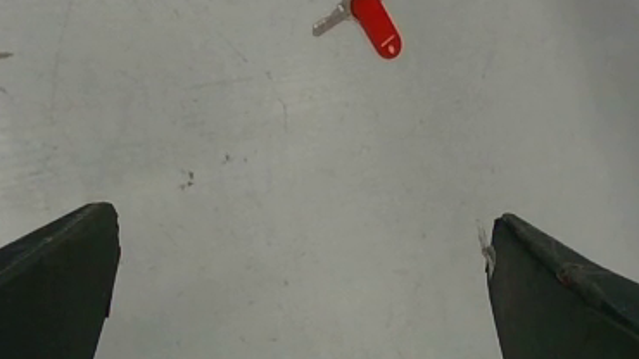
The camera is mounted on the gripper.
How far to the side of the end effector does the small red-headed key at <363, 0> lie? Report lengths in centimetres. Leave out the unit. Use signs: + is right.
2.7
what depth is the small red-headed key at <363, 0> at
Report lengths in centimetres. Leave out the unit.
44.1
